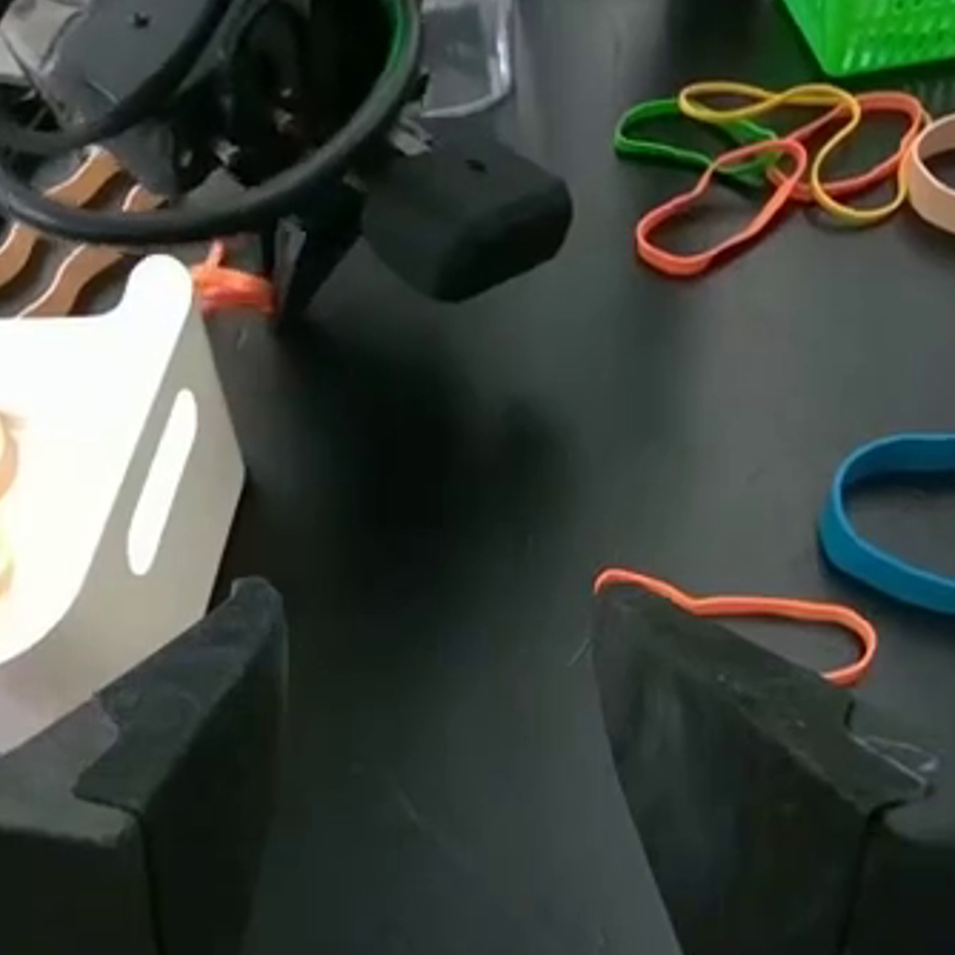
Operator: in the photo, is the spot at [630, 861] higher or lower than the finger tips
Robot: lower
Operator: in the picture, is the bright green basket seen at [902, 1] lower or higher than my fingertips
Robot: higher
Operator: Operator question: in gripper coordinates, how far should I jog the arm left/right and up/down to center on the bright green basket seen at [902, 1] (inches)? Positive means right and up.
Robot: (8.1, 4.0)
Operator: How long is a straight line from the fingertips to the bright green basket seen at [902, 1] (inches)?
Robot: 15.2
